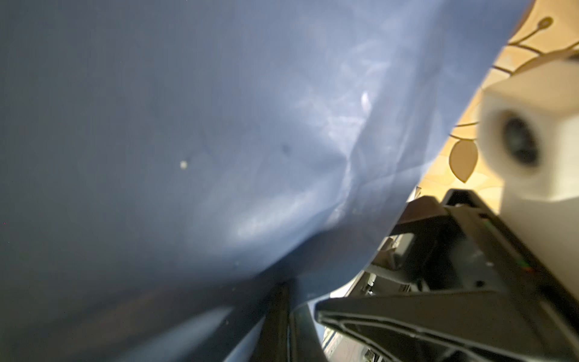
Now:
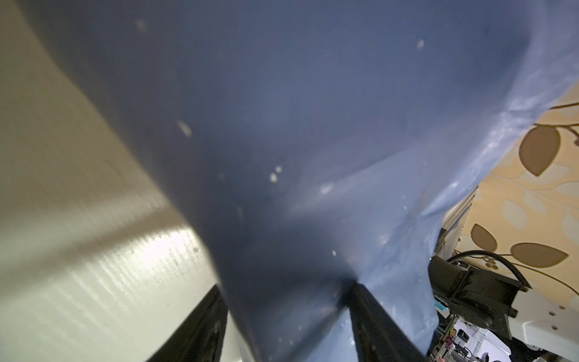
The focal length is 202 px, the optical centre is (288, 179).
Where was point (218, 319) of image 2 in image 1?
on the gripper
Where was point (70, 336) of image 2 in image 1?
out of view
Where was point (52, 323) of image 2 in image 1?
out of view
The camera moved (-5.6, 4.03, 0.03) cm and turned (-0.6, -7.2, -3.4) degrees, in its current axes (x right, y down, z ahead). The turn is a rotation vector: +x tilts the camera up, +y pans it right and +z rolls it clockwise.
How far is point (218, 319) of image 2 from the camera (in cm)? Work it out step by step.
Same point in image 1: it moves with the camera, so can't triangulate
Depth by eye ≈ 8.7 cm
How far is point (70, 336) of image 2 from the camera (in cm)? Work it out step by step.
Same point in image 1: out of view, so can't triangulate
Depth by eye ≈ 9.2 cm
